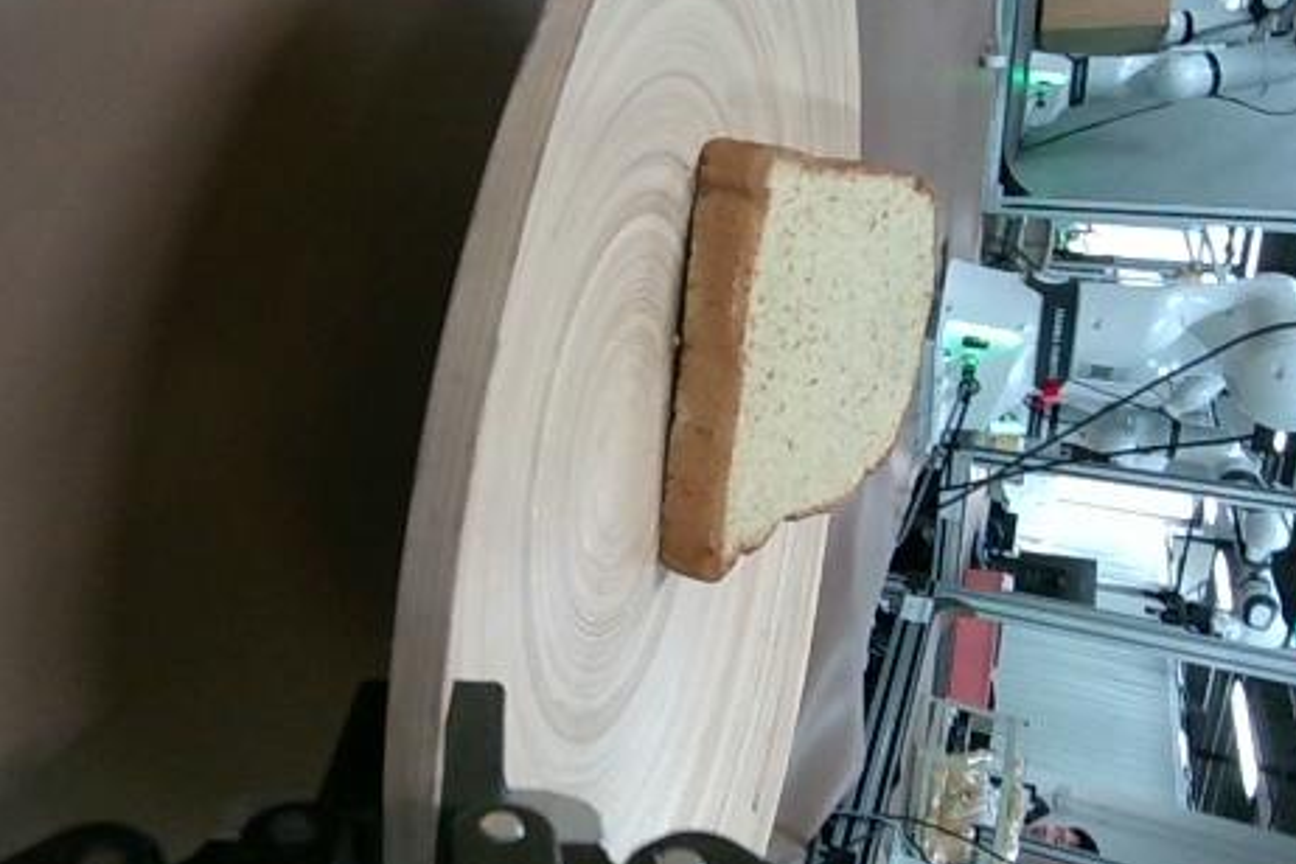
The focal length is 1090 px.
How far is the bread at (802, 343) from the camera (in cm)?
30.3
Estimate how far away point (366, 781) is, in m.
0.132
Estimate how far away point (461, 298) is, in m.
0.130
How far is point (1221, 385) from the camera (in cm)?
111.0
